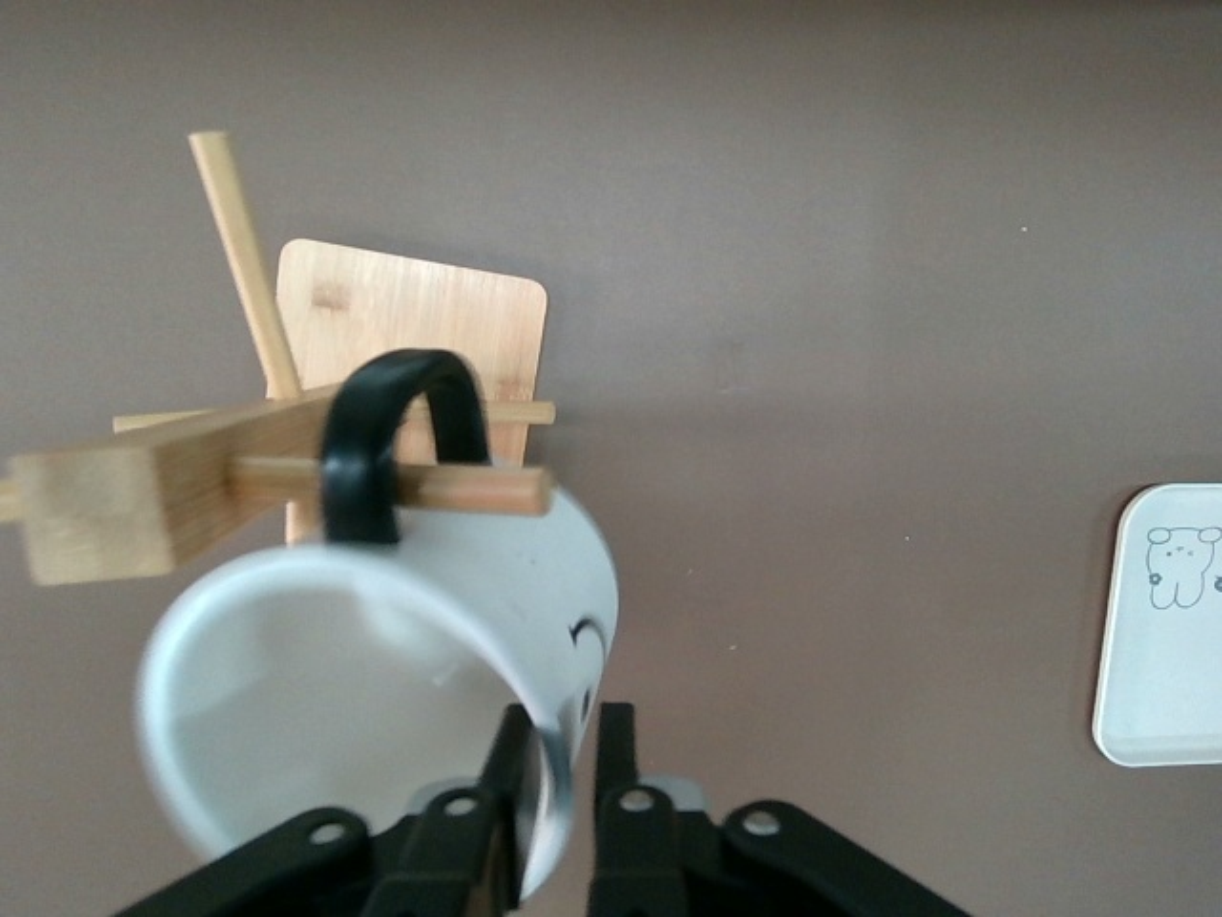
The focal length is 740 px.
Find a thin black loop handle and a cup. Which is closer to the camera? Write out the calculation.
Thin black loop handle: at (371, 402), depth ≈ 14.4 cm
Cup: at (346, 669), depth ≈ 20.2 cm
Depths: 14.4 < 20.2
Closer to the camera: thin black loop handle
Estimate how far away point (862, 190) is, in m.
0.47
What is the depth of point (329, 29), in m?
0.43
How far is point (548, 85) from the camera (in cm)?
44.6
